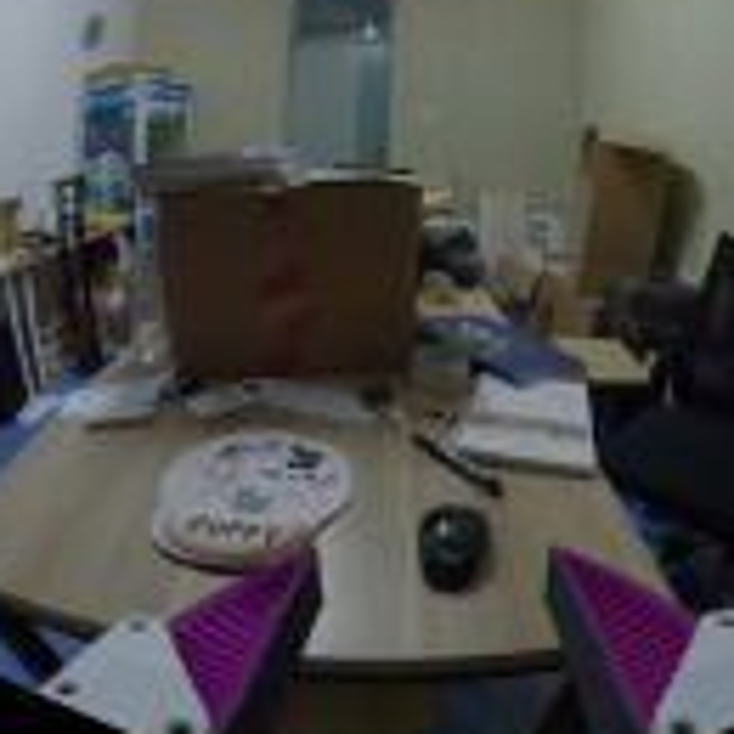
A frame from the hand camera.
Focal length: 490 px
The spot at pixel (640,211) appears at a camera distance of 1.97 m.
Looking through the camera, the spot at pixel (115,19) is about 3.01 m away.
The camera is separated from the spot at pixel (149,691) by 0.07 m.
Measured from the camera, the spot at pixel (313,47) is 3.45 m away.
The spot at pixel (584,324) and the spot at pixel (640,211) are 0.62 m apart.
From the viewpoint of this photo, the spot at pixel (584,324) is 2.20 m away.
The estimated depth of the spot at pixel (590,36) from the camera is 2.99 m.
